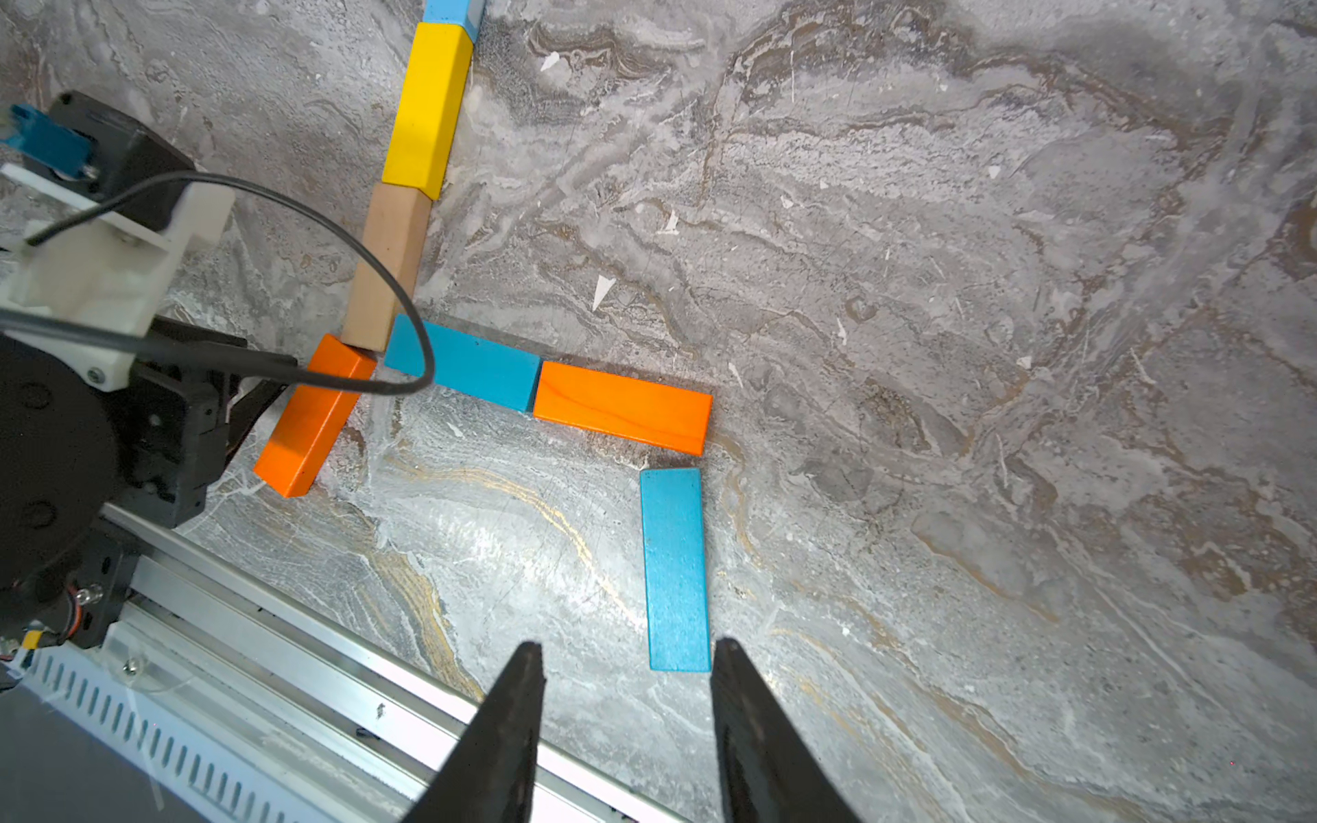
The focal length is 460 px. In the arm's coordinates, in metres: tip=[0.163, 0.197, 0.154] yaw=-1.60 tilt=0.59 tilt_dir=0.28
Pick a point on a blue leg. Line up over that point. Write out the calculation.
Blue leg: at (674, 569)
Going straight down, the gripper lands at: (689, 546)
Gap right in the image ≈ -0.008 m
Gap up in the image ≈ -0.011 m
Image right, in the arm's axes = (cos(yaw), sin(yaw)) = (cos(-1.60), sin(-1.60)) = (-0.029, -1.000)
Image up, in the arm's axes = (-sin(yaw), cos(yaw)) = (1.000, -0.029)
Move = gap right · image right + gap up · image up = -0.008 · (-0.029, -1.000) + (-0.011) · (1.000, -0.029) = (-0.011, 0.008) m
Goal = tip + move = (0.163, 0.197) + (-0.011, 0.008) = (0.152, 0.205) m
Length of the move = √((-0.011)² + 0.008²) = 0.014 m
Lined up before moving (within 0.02 m)? 0.014 < 0.02, so yes
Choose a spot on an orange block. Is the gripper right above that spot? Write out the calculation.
Orange block: at (313, 418)
Going straight down, the gripper lands at: (689, 546)
Gap right in the image ≈ -0.217 m
Gap up in the image ≈ 0.059 m
Image right, in the arm's axes = (cos(yaw), sin(yaw)) = (cos(-1.60), sin(-1.60)) = (-0.029, -1.000)
Image up, in the arm's axes = (-sin(yaw), cos(yaw)) = (1.000, -0.029)
Move = gap right · image right + gap up · image up = -0.217 · (-0.029, -1.000) + 0.059 · (1.000, -0.029) = (0.065, 0.215) m
Goal = tip + move = (0.163, 0.197) + (0.065, 0.215) = (0.228, 0.412) m
Length of the move = √(0.065² + 0.215²) = 0.225 m
Lined up (within 0.02 m)? 0.225 ≥ 0.02, so no
